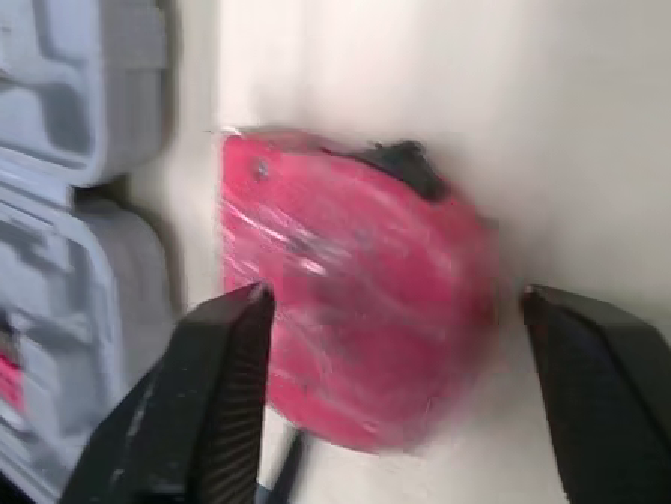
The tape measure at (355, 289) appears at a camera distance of 103 mm.
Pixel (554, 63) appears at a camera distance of 91 mm.
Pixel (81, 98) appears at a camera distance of 151 mm.
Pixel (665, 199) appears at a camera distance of 86 mm.
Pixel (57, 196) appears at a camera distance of 151 mm.
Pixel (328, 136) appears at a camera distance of 120 mm.
